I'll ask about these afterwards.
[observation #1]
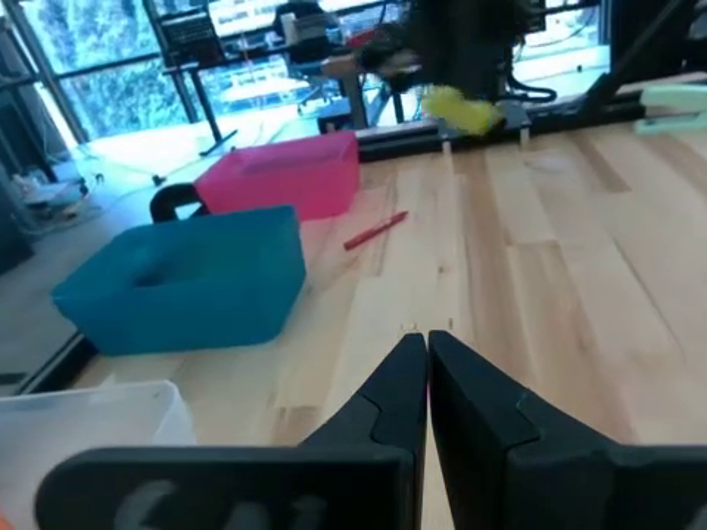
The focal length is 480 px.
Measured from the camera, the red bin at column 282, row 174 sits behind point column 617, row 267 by 19.3 cm.
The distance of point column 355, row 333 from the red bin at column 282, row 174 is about 25.8 cm.
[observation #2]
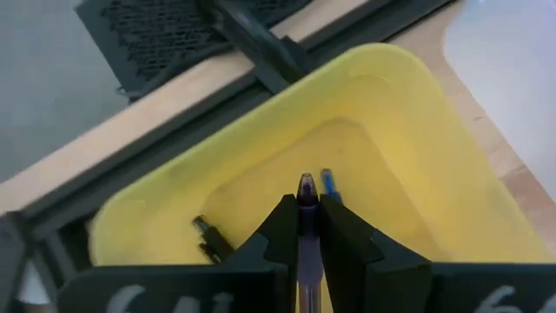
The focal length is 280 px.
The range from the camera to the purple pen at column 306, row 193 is 10.0 cm.
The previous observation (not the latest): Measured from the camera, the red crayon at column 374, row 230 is 49.9 cm away.
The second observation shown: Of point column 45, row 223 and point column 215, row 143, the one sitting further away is point column 45, row 223.
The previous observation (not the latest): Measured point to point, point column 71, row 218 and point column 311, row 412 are 379.9 cm apart.
